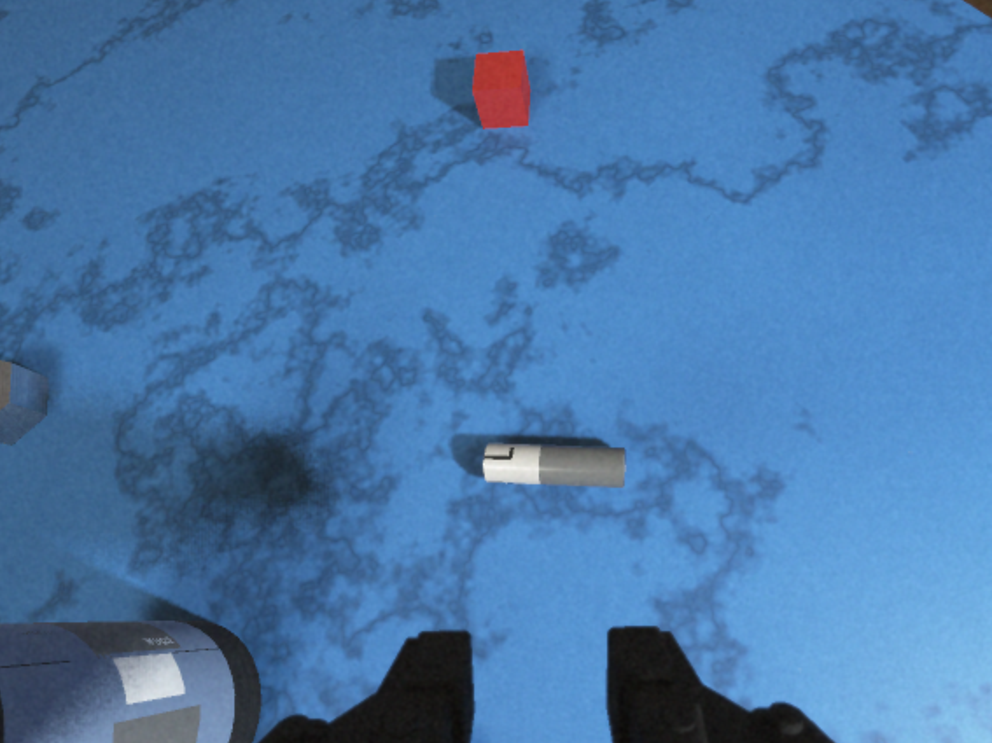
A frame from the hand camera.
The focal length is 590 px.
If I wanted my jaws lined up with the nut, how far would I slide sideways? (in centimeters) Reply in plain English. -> The horizontal offset in the image from the tool tip to the nut is 21.4 centimetres left.
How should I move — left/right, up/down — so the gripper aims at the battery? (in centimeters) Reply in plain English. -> Aligning the claw with the battery in the gripper frame takes 0.7 centimetres right and 0.5 centimetres up.
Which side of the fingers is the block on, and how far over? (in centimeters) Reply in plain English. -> To line the gripper up with the block, it needs to move 1.4 centimetres left.
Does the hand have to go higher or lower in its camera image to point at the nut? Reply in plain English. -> Per the wrist feed, pointing the jaws at the nut needs a move up.
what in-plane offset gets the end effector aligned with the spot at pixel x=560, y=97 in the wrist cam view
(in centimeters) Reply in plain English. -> Relative to where the gripper currently aims, the spot at pixel x=560, y=97 lies 1.3 centimetres right and 15.0 centimetres up.
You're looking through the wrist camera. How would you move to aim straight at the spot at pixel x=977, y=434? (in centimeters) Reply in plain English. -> The planar move that aligns the end effector with the spot at pixel x=977, y=434 is 15.3 centimetres right and 1.6 centimetres up.
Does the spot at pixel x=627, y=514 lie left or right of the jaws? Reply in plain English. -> The lateral correction needed for the spot at pixel x=627, y=514 is to the right.
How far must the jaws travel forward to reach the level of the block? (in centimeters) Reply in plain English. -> The remaining forward travel before the fingers are even with the block is 18.8 centimetres.
